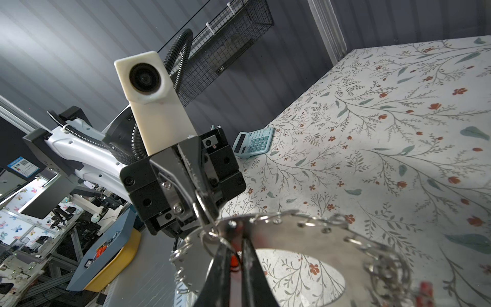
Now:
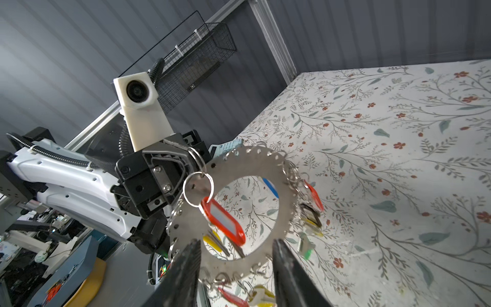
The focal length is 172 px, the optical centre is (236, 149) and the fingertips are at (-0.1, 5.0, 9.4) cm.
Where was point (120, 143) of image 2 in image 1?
[133, 138]
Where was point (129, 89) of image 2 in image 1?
[134, 76]
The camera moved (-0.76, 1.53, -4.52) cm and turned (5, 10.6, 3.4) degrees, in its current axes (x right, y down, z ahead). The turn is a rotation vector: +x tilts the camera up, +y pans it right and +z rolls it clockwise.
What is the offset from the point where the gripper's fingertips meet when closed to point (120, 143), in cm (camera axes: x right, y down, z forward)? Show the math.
In image 1: (133, 138)
Lens distortion: small
With the camera's turn undone = (133, 138) rotated by (-5, -10.6, -3.4) degrees = (84, 161)
Disparity in x = 84 - 120 = -36 px
Pixels from centre = 84 - 236 = -152 px
Depth = (focal length * move right - pixels from centre * move ahead) / disparity = (172 * (-0.76) - (-152) * (-4.52)) / (-36) = (-130.72 - 687.04) / (-36) = -817.76 / (-36) = 22.7 cm
Right of the camera = (x - centre x) * depth / focal length = (120 - 236) * 22.7 / 172 = -15.3 cm
Down from the camera = (y - centre y) * depth / focal length = (143 - 149) * 22.7 / 172 = -0.8 cm
From the fingertips = (right, down, depth) - fingertips = (-15.3, -0.8, 22.7) - (-0.1, 5.0, 9.4) = (-15.2, -5.8, 13.3) cm
Would the fingertips close on that exact spot? no
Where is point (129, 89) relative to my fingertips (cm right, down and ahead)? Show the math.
In image 1: (134, 76)
Lens distortion: small
With the camera's turn undone = (134, 76) rotated by (-5, -10.6, -3.4) degrees = (85, 92)
Disparity in x = 85 - 129 = -44 px
Pixels from centre = 85 - 236 = -151 px
Depth = (focal length * move right - pixels from centre * move ahead) / disparity = (172 * (-0.76) - (-151) * (-4.52)) / (-44) = (-130.72 - 682.52) / (-44) = -813.24 / (-44) = 18.5 cm
Right of the camera ~ -11.5 cm
Down from the camera ~ -6.1 cm
From the fingertips = (right, down, depth) - fingertips = (-11.5, -6.1, 18.5) - (-0.1, 5.0, 9.4) = (-11.4, -11.1, 9.1) cm
Would the fingertips close on that exact spot? no
